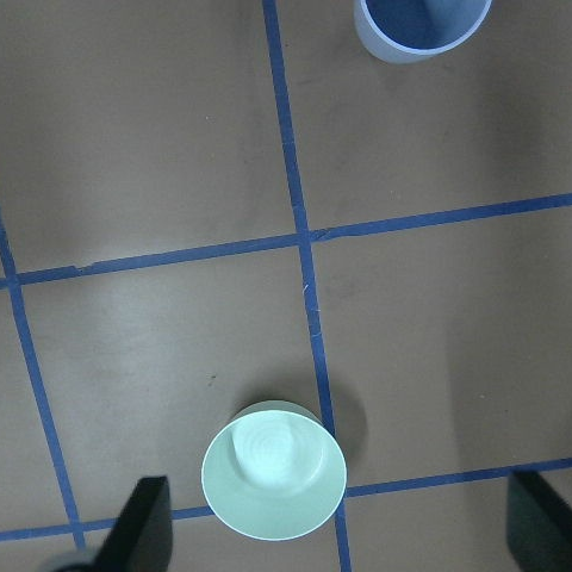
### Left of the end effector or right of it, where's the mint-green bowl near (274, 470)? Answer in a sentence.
For the mint-green bowl near (274, 470), it's left.

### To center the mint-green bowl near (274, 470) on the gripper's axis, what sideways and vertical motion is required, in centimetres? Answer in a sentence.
It's 3.1 cm to the left and 14.5 cm down.

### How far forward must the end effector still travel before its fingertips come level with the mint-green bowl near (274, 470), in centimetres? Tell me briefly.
Estimated 32.4 cm.

